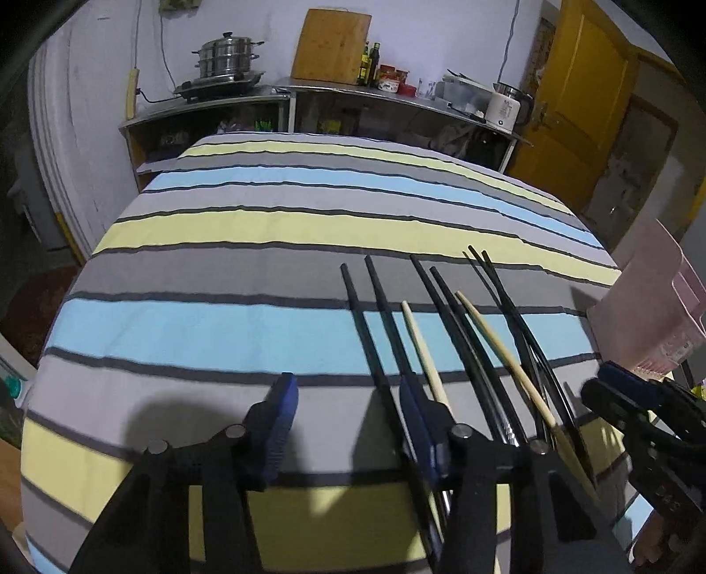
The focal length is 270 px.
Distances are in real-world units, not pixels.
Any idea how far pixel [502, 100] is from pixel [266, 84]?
Close to 102.3 centimeters.
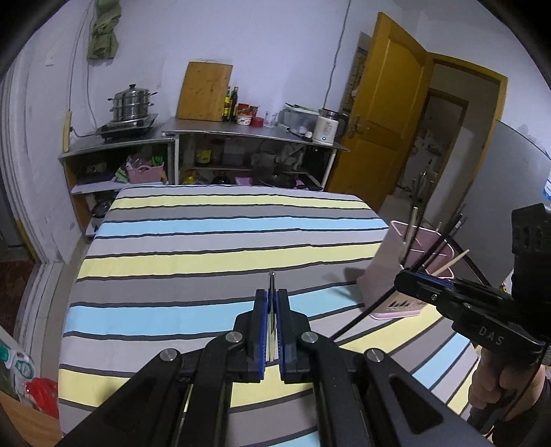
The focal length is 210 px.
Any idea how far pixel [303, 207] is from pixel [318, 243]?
Close to 14.7 centimeters.
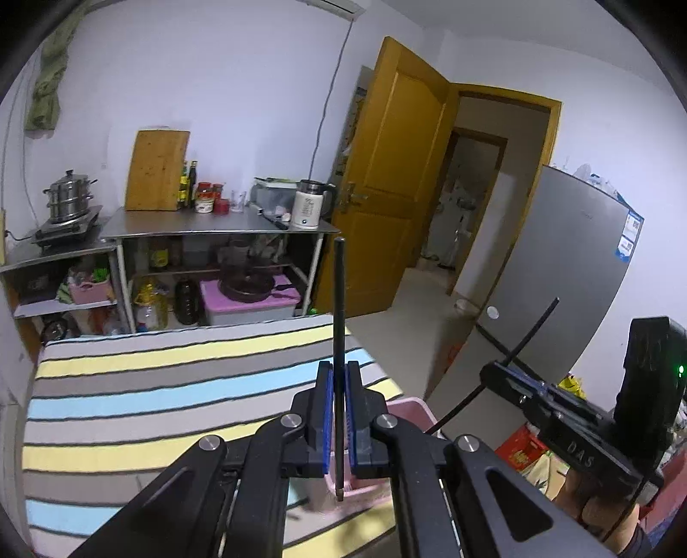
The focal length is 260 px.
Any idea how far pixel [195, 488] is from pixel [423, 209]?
Close to 206.0 centimeters.
